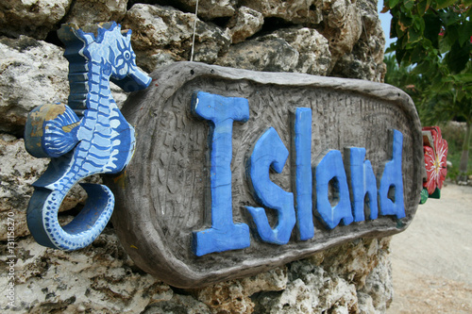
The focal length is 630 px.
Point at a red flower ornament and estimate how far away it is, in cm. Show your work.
Location: (434, 159)
Edge pixels: (433, 126), (435, 197)
Size in the image = √((435 - 433)² + (197 - 126)²) = 71 px
Physical size ≈ 21.7 cm
Depth = focal length × physical size / size in the image = 630 × 21.7 / 71 = 192.5 cm
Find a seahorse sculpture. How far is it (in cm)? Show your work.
Location: (83, 135)
Edge pixels: (59, 248), (108, 24)
Size in the image = √((108 - 59)² + (248 - 24)²) = 229 px
Physical size ≈ 39.5 cm
Depth = focal length × physical size / size in the image = 630 × 39.5 / 229 = 108.7 cm
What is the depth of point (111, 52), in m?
1.116
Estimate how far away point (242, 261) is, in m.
1.289
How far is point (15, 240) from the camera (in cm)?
117.3
